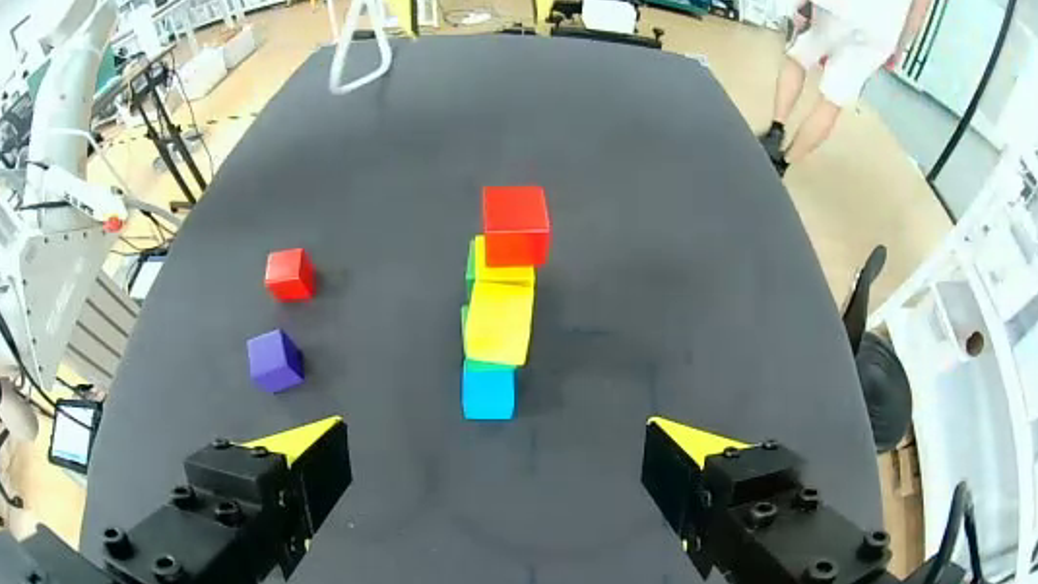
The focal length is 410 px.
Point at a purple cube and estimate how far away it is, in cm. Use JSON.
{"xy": [276, 363], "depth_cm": 23.3}
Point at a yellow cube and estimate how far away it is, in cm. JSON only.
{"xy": [501, 309], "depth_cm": 19.7}
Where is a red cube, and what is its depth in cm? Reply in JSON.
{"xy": [513, 212], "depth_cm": 19.4}
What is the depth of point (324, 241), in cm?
33.2
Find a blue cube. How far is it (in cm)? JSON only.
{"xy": [487, 387], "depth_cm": 23.4}
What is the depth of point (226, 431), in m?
0.230
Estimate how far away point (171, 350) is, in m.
0.262
